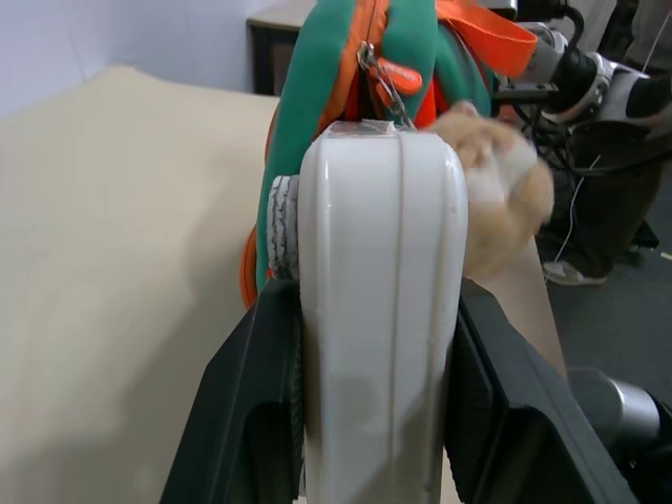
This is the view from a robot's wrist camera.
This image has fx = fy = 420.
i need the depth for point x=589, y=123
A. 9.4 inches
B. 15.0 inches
B.

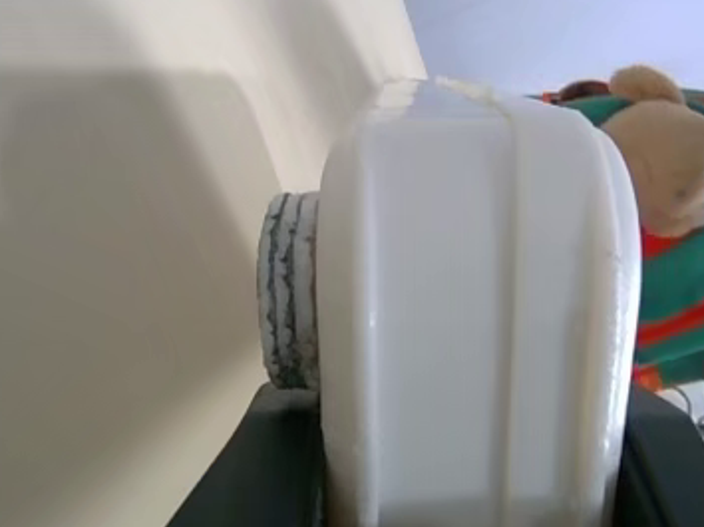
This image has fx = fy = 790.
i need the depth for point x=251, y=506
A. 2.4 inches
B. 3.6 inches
A.

